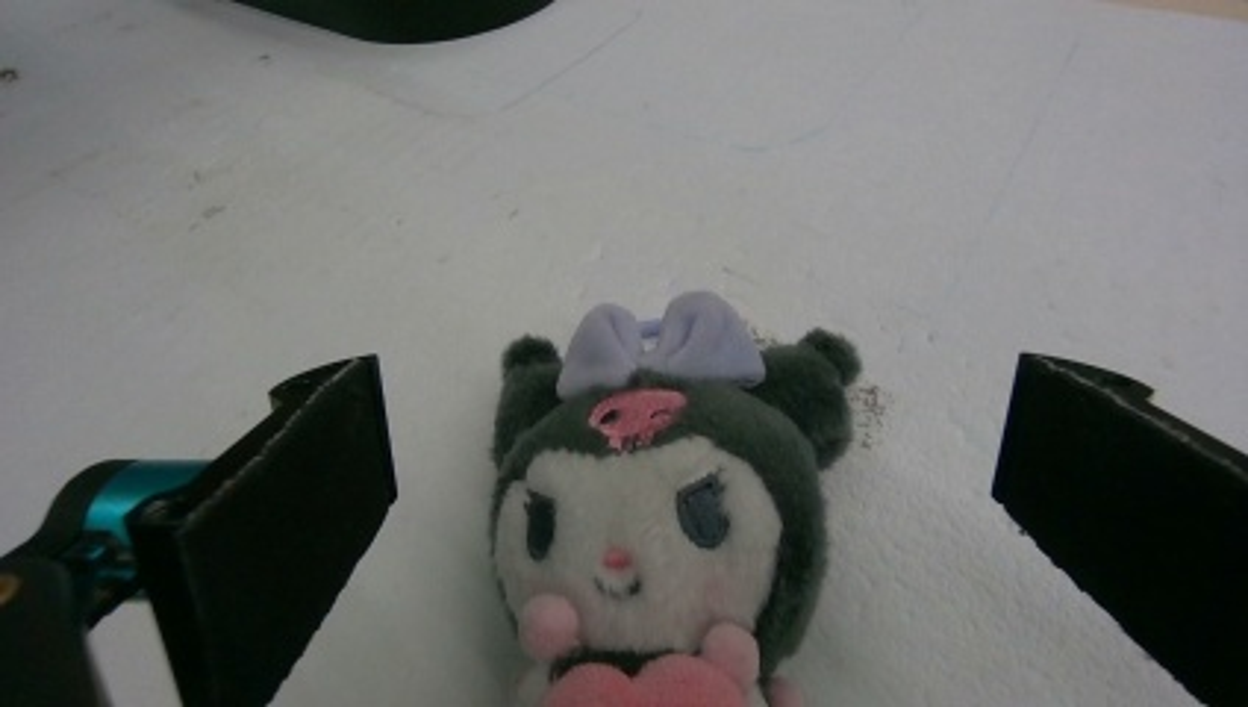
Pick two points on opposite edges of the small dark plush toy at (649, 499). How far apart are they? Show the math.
True size ≈ 5.8 cm
Endpoints: (495, 499), (822, 499)
Size in pixels = 822 - 495 = 327 px
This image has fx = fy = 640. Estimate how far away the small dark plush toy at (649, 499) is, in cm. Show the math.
Distance = focal length * true size / size in pixels = 640 * 5.8 / 327 = 11.4 cm
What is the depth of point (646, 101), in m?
0.286
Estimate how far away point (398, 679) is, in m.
0.139
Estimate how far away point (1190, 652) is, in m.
0.065
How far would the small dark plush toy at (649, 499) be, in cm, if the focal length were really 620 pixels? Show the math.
Distance = focal length * true size / size in pixels = 620 * 5.8 / 327 = 11.0 cm
